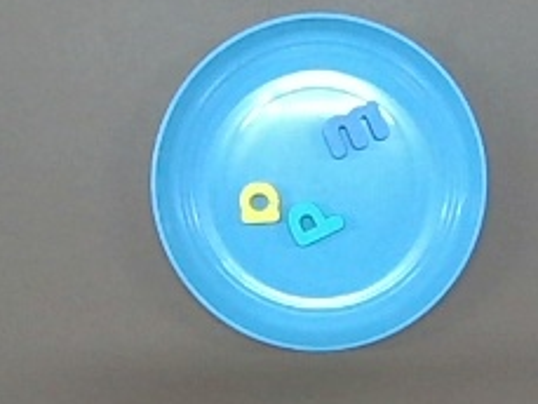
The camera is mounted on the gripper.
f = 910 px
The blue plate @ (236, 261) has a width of 19.8 cm.
